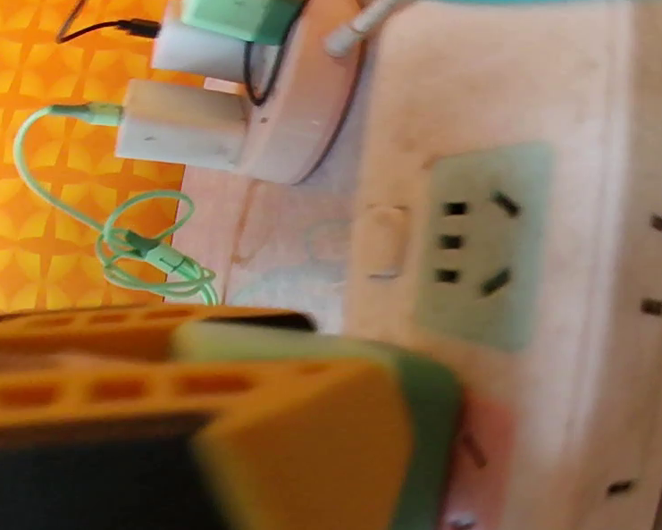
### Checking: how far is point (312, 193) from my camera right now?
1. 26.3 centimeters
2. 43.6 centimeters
1. 26.3 centimeters

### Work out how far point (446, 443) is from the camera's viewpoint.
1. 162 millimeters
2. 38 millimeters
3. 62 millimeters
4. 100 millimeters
4. 100 millimeters

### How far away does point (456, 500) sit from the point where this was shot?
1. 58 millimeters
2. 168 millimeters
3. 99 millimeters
3. 99 millimeters

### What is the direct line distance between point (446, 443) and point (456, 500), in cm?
1.1 centimeters.

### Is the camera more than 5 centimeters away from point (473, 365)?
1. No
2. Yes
2. Yes

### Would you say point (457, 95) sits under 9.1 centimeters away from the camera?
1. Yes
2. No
2. No

